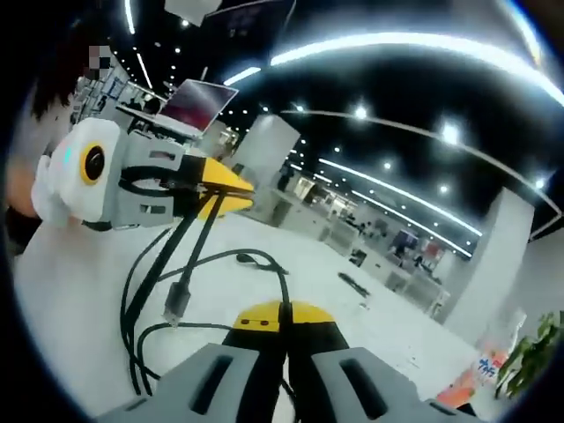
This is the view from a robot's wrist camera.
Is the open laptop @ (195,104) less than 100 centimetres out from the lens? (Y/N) Y.
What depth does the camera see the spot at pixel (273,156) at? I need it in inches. Around 176.0 inches.
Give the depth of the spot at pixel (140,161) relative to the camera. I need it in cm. Around 11.8 centimetres.
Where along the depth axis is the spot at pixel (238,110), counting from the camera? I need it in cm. Around 466.7 centimetres.
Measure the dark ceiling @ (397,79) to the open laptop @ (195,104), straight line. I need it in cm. Around 253.9 centimetres.
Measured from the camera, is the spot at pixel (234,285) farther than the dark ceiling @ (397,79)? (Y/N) N.
